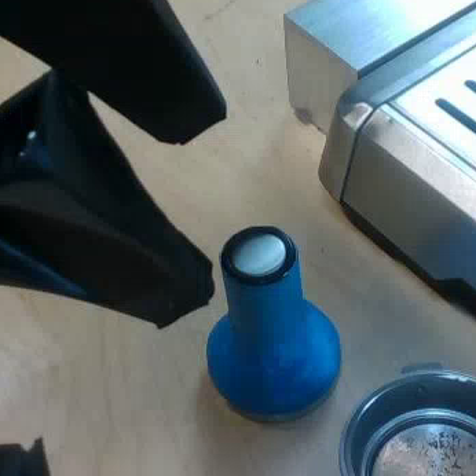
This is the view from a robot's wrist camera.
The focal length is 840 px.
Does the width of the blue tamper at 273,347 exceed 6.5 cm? No.
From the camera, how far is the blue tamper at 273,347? It's roughly 29.1 cm from the lens.
